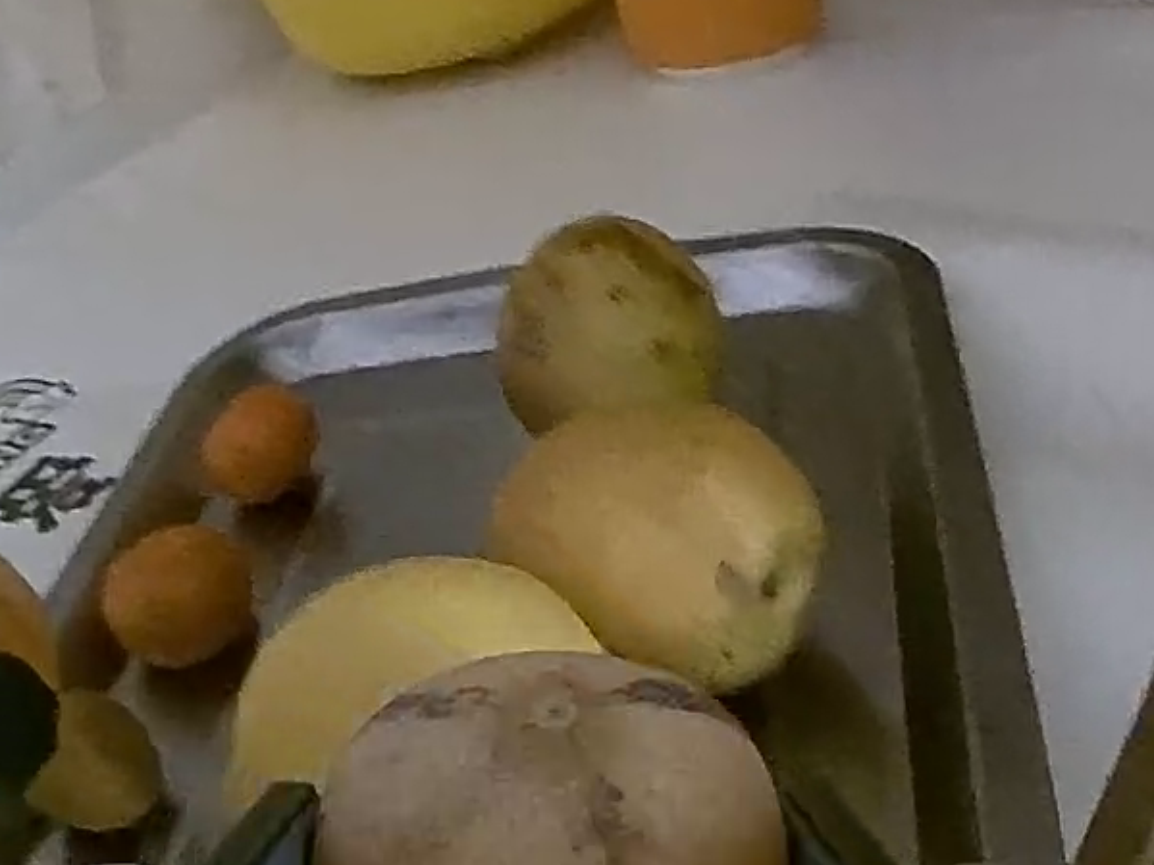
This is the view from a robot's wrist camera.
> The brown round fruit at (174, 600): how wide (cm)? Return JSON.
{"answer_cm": 3.3}
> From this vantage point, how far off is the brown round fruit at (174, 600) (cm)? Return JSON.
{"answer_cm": 29.2}
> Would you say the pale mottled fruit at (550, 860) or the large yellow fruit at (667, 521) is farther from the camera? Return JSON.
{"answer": "large yellow fruit"}
